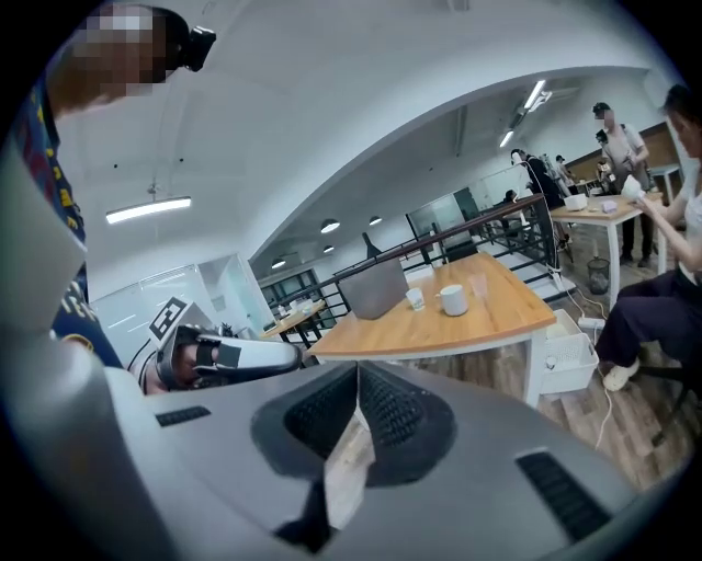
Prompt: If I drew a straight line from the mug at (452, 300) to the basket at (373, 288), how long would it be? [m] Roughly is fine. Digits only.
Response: 0.4

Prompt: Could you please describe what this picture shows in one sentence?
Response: A fisheye view over a gripper shows a bright, open workspace with wooden-topped tables, some white cups, a grey laptop-like object, and several people around the room.

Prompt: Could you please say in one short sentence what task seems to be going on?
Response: Someone seems to be using hand-held grippers near a table, though the exact task isn't clear.

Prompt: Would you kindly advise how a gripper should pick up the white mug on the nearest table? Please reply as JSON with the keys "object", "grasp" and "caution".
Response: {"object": "white mug", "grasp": "Open the jaws, approach from above, and close gently on the rim or the handle.", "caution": "Keep it upright in case it holds liquid, and avoid knocking the things beside it."}

